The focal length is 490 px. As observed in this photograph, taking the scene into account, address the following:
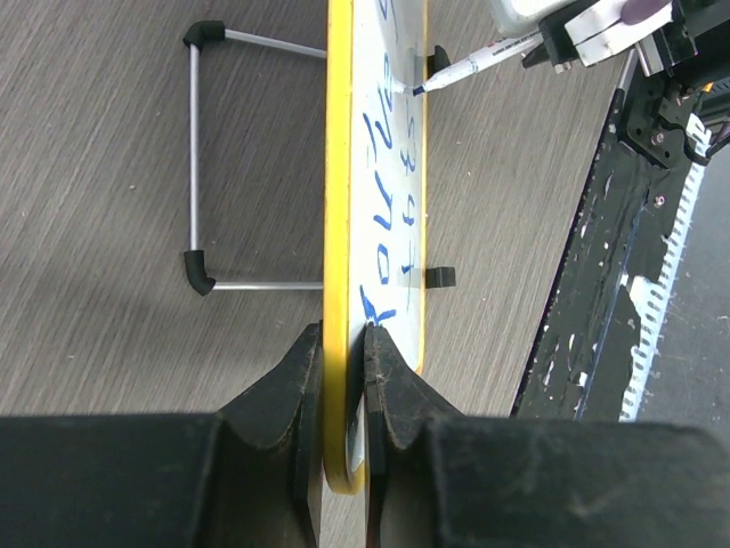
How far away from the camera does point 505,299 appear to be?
14.88 inches

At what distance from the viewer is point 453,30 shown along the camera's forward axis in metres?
0.361

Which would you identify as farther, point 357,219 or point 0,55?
point 0,55

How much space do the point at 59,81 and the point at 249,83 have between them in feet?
0.333

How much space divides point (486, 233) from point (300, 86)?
16.9cm

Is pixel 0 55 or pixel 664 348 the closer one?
pixel 0 55

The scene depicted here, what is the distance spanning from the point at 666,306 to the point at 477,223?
0.219 metres

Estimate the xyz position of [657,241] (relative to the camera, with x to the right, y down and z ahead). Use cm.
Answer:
(26.3, -2.9, 44.9)

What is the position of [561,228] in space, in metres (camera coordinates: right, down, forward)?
(0.159, -0.036, 0.403)

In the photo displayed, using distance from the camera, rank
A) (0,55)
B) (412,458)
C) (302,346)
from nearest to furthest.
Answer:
1. (412,458)
2. (302,346)
3. (0,55)

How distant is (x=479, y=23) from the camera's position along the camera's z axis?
0.371 meters

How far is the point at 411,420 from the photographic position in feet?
0.256

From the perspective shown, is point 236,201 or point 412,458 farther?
point 236,201

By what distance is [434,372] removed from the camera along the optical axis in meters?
0.349

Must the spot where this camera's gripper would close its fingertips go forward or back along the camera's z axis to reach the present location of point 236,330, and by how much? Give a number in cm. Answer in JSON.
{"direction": "forward", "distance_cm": 14.2}

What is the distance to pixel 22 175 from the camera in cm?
24.5

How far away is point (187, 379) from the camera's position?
0.913 ft

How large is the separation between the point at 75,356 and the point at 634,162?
455 millimetres

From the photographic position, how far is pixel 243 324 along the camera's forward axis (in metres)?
0.292

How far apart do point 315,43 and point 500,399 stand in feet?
0.927

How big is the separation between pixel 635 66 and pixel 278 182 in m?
0.351

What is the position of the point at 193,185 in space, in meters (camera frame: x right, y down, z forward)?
(-0.099, -0.051, 0.280)

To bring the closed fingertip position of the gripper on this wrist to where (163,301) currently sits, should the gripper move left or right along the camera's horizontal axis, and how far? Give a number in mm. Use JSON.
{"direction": "left", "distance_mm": 106}

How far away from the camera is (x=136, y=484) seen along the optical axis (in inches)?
1.22

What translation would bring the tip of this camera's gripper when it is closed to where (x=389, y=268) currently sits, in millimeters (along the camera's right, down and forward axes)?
(17, -21, 39)

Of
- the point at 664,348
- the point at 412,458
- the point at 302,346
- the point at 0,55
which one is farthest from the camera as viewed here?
the point at 664,348

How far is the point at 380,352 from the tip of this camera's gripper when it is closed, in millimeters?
34
